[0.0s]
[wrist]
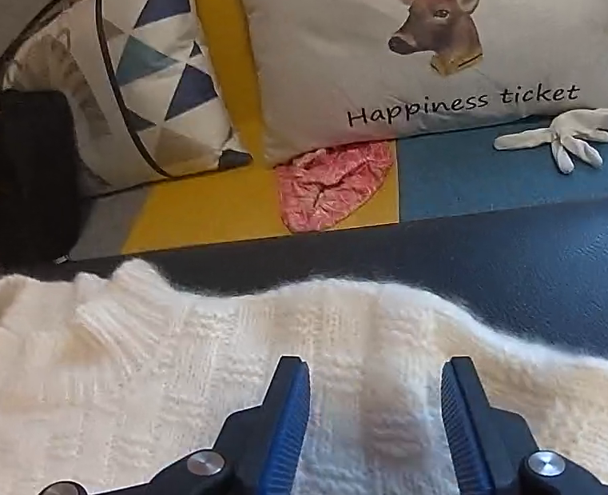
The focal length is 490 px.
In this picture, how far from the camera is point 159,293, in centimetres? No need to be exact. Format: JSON {"answer_cm": 22}
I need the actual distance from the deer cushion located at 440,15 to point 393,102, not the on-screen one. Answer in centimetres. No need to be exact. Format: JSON {"answer_cm": 12}
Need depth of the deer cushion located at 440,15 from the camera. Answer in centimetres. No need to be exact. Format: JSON {"answer_cm": 48}
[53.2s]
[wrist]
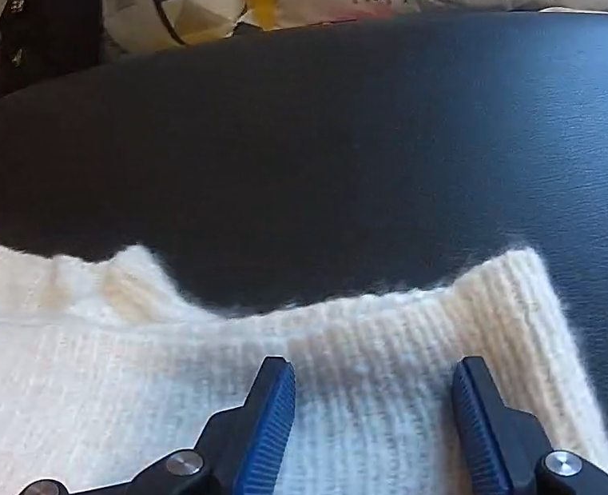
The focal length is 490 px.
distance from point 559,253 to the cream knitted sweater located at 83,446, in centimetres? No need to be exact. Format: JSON {"answer_cm": 17}
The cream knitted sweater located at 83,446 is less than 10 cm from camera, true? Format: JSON {"answer": false}
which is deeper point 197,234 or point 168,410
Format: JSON {"answer": "point 197,234"}
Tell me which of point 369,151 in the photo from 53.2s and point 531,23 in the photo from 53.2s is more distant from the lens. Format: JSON {"answer": "point 531,23 in the photo from 53.2s"}
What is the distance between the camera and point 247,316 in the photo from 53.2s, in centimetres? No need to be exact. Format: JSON {"answer_cm": 17}
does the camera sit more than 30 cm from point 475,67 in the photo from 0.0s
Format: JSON {"answer": true}
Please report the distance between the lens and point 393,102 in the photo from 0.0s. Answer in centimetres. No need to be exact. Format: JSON {"answer_cm": 55}
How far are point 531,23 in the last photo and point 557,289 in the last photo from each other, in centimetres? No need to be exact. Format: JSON {"answer_cm": 18}
